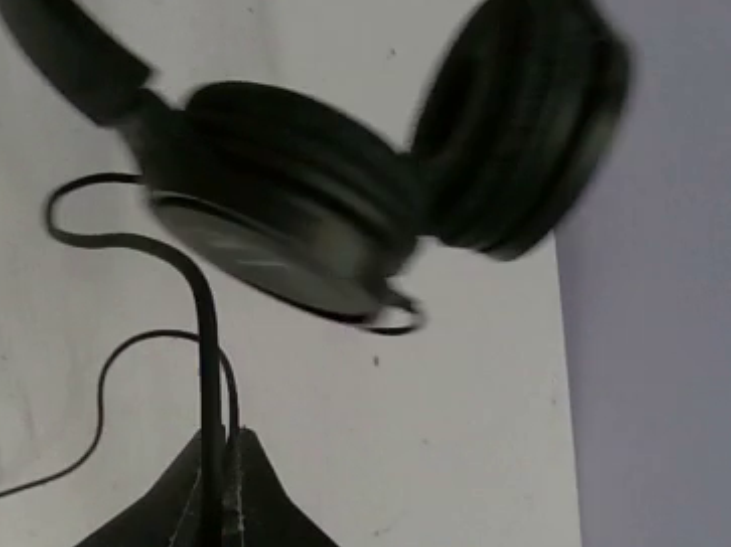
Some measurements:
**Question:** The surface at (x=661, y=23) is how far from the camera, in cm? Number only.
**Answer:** 61.3

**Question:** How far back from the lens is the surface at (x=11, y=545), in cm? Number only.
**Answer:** 34.1

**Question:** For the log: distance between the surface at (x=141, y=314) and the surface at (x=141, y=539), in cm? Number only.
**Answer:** 33.1

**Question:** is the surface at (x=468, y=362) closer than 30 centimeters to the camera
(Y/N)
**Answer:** N

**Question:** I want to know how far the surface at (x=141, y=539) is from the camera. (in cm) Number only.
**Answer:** 8.4

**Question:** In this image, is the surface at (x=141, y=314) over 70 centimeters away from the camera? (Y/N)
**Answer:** N

